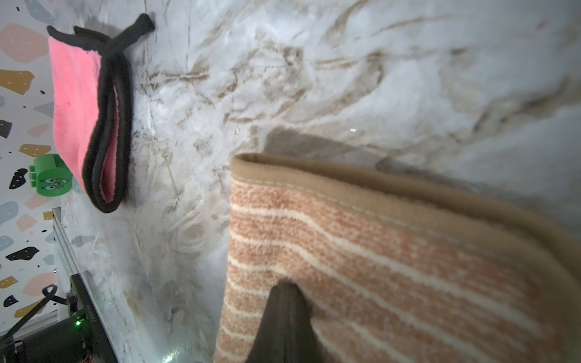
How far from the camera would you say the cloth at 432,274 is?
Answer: 6.7cm
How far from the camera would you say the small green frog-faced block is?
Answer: 31.9cm
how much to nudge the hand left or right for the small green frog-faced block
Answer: Left 37.1cm
